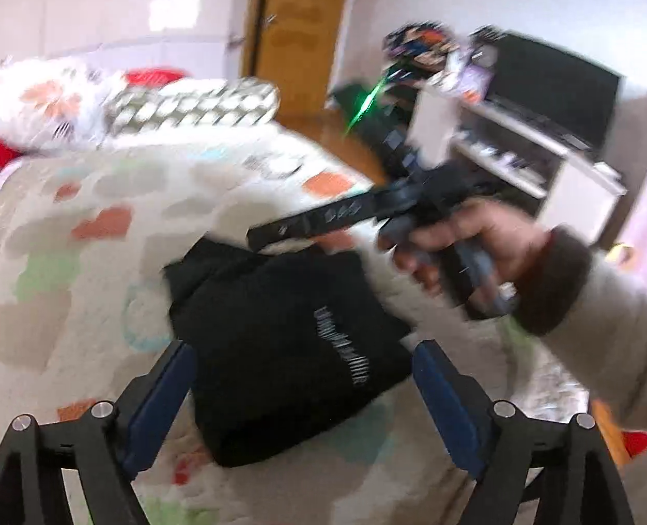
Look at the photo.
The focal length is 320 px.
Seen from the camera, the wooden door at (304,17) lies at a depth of 230.6 cm.
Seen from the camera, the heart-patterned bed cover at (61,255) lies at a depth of 29.4 cm.
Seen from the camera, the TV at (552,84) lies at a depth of 115.0 cm.
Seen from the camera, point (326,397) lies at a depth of 20.6 cm.
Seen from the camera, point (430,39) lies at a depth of 160.3 cm.
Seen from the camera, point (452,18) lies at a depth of 161.5 cm.
